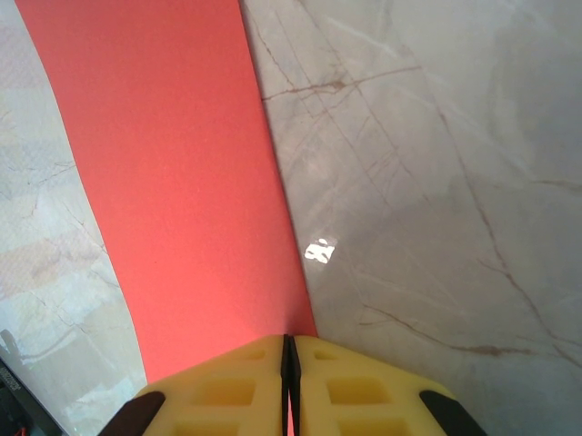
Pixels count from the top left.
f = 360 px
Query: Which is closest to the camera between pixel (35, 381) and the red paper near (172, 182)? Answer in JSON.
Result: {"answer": "red paper near (172, 182)"}
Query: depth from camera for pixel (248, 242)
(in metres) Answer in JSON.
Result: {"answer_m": 0.09}
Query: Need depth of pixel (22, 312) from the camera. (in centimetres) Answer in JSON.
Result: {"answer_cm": 26}
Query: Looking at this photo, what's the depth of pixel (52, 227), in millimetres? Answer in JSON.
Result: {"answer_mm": 170}
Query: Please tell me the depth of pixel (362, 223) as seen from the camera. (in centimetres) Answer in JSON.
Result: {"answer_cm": 7}
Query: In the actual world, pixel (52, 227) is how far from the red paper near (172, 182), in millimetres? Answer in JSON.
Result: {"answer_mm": 108}
